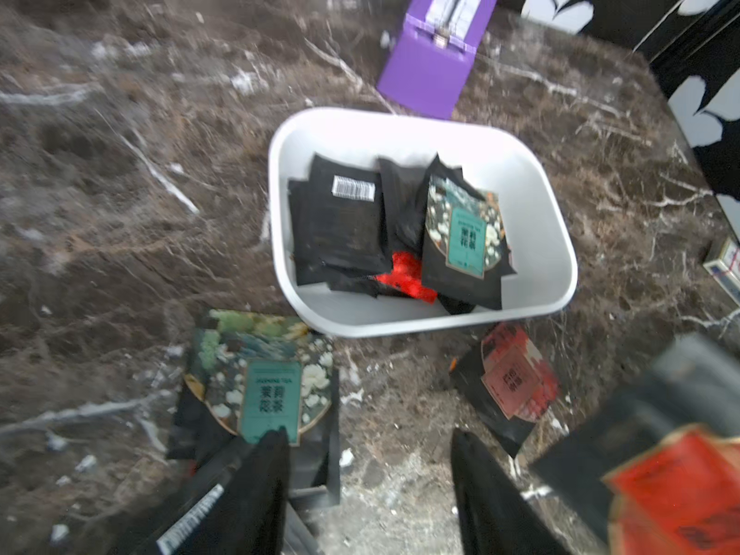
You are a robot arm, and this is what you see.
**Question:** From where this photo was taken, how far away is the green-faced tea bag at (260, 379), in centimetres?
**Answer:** 20.8

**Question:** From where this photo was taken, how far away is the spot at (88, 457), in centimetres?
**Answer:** 18.7

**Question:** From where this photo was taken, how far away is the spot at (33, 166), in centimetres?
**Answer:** 22.8

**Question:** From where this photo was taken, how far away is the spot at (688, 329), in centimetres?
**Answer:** 36.6

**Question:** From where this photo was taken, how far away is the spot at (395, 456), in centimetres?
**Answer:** 23.2

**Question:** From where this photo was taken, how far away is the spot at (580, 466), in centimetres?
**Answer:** 12.5

